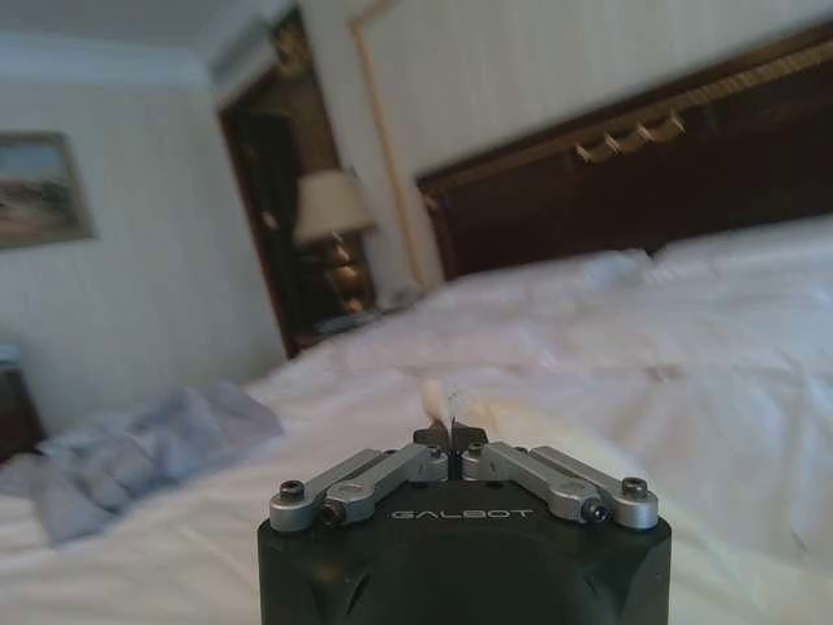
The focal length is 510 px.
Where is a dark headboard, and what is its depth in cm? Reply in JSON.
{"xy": [724, 149], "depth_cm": 155.6}
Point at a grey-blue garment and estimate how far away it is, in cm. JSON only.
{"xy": [96, 468], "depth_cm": 81.0}
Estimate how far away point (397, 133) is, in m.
2.470
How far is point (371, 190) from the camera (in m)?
2.693
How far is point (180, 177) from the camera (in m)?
3.346
